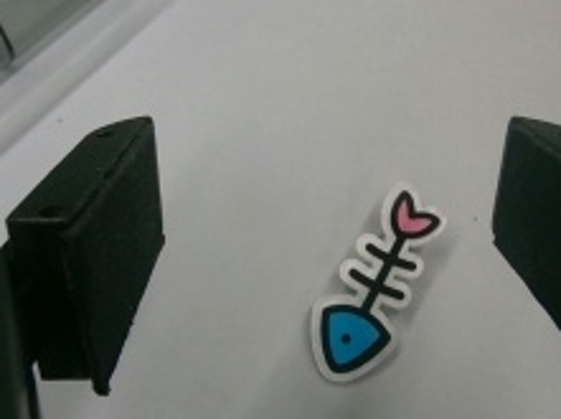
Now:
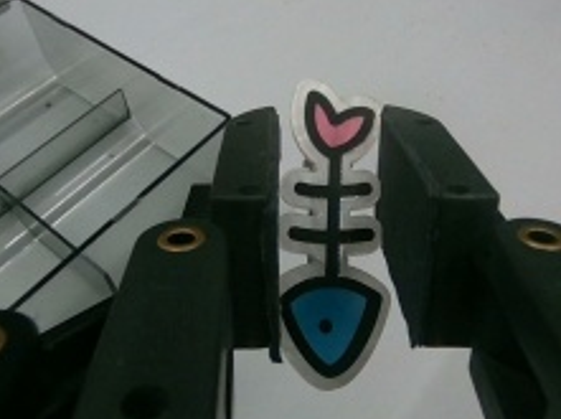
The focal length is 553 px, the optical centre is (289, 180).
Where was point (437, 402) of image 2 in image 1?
[307, 108]
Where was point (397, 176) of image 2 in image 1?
on the gripper
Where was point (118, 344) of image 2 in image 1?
on the gripper
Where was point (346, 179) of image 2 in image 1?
moved
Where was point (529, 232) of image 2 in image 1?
on the gripper
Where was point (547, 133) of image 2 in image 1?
out of view
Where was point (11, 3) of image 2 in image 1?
out of view
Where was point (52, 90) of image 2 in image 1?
out of view
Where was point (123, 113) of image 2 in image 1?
out of view
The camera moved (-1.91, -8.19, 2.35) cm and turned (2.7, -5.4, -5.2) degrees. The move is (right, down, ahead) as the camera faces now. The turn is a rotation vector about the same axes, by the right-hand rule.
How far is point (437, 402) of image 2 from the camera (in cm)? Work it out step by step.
In image 1: (307, 108)
Lens distortion: small
With the camera's turn undone = (307, 108) rotated by (-2.7, 5.4, 5.2) degrees = (365, 138)
Disparity in y = 138 - 402 = -264 px
Pixels from centre = 138 - 180 = -42 px
Depth = (focal length * move down - pixels from centre * move ahead) / disparity = (553 * (-8.19) - (-42) * 2.35) / (-264) = (-4529.07 - (-98.7)) / (-264) = -4430.37 / (-264) = 16.8 cm
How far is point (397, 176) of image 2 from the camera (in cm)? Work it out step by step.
In image 1: it moves with the camera, so can't triangulate
Estimated depth ≈ 9.2 cm
